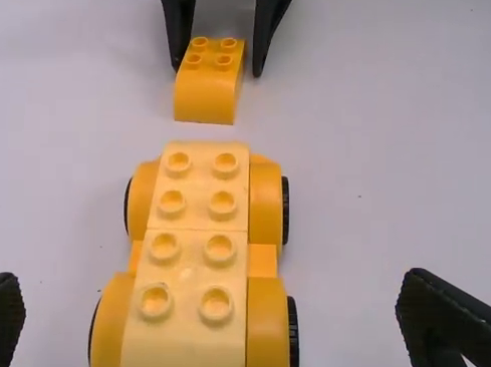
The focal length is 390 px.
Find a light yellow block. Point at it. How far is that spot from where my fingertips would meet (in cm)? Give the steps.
Where the fingertips would meet: at (211, 293), depth ≈ 9.5 cm
Light yellow block: at (184, 342), depth ≈ 10.0 cm
Forward = object depth - fingertip depth = 10.0 - 9.5 = 0.5 cm
Right of the fingertips ≈ -0.7 cm
Down from the fingertips ≈ 1.4 cm
Distance = sqrt(forward^2 + right^2 + down^2) = sqrt(0.5^2 + (-0.7)^2 + 1.4^2) = 1.6 cm
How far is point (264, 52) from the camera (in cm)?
22.0
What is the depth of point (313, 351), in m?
0.13
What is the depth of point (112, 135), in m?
0.21
